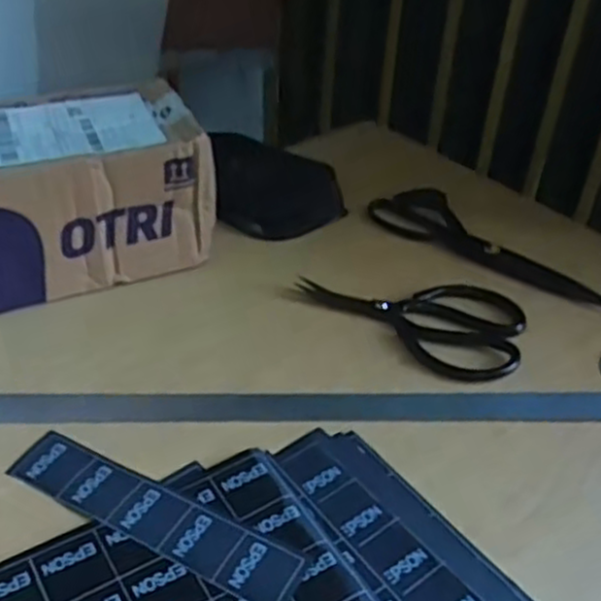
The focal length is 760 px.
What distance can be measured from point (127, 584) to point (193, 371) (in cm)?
19.2

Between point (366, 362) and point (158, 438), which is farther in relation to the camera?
point (366, 362)

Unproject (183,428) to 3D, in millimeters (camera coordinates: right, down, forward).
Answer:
(-85, 92, 542)

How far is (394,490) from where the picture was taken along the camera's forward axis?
498mm

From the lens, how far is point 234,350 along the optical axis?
1.990ft

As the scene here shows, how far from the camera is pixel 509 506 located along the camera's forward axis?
0.489 metres

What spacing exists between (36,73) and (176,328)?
0.368m

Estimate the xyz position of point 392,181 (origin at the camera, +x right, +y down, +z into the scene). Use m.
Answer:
(0.095, -0.123, 0.793)

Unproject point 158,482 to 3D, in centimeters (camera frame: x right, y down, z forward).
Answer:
(-9.3, 11.9, 49.5)

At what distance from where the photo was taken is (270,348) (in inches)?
23.88

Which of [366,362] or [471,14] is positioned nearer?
[366,362]

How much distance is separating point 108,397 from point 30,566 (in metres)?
0.151

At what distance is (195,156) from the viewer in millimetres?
617

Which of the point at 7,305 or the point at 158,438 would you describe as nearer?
the point at 158,438

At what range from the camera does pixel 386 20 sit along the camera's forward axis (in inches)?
40.17

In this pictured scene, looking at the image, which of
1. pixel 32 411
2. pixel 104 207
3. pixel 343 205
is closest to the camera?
pixel 32 411

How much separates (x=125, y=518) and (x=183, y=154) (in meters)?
0.289

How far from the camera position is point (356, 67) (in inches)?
42.67

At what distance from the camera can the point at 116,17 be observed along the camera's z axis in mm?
822

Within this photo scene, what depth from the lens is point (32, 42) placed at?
0.797m

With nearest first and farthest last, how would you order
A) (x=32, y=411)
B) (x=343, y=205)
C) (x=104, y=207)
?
(x=32, y=411)
(x=104, y=207)
(x=343, y=205)

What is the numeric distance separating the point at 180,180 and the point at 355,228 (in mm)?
190

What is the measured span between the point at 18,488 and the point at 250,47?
0.865 meters
